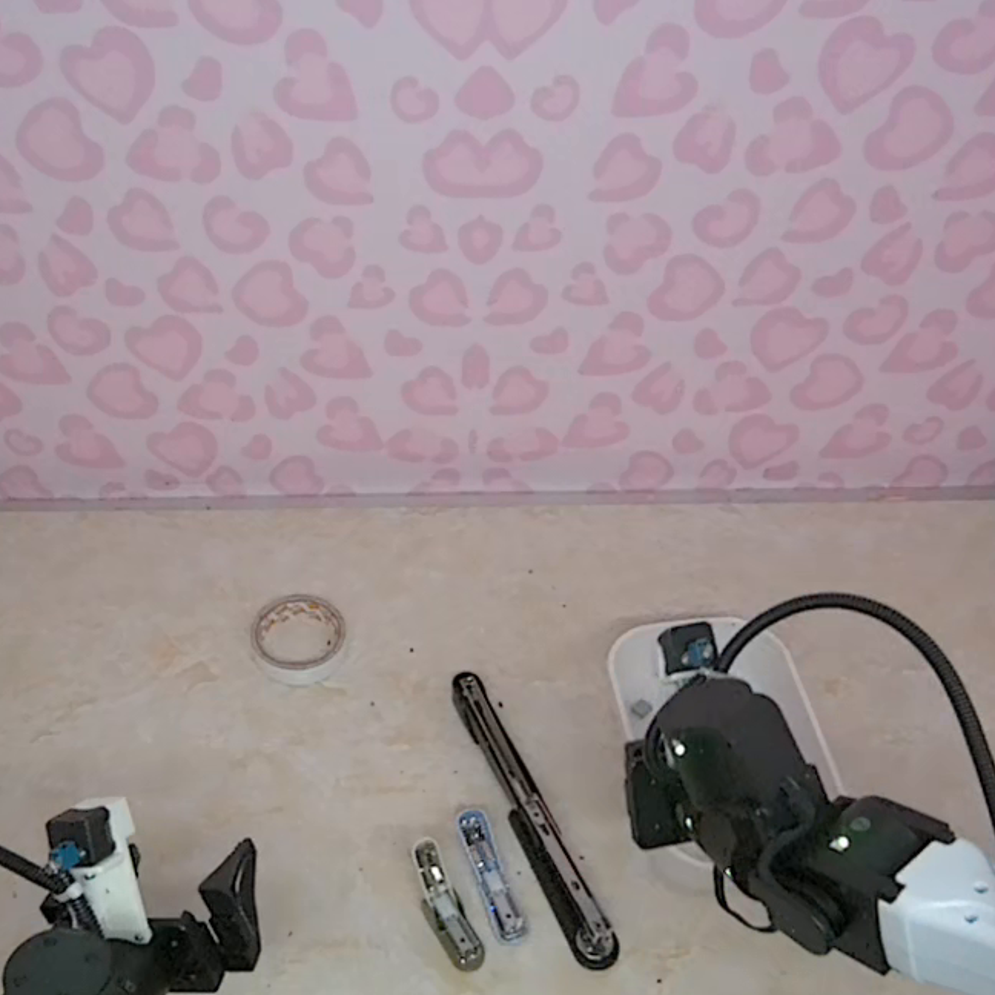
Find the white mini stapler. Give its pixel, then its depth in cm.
(441, 905), 91.9 cm
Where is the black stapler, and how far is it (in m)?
(558, 872), 0.936 m
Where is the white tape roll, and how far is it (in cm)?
(297, 639), 111.8 cm
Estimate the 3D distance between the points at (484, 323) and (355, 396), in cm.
15.4
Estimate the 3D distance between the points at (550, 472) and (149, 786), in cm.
53.5
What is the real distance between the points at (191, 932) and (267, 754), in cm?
32.9
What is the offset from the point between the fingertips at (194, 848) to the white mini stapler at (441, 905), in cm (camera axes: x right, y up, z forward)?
17.9, -6.6, 9.6
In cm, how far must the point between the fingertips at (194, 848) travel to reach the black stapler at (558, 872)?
30.0
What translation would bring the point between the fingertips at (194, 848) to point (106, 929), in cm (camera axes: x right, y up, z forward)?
-3.9, -3.3, -8.9
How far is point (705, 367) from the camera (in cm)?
114.5
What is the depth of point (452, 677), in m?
1.065
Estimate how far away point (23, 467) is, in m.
1.238
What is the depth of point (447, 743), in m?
1.042
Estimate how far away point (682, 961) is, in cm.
91.0
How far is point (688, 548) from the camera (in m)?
1.196
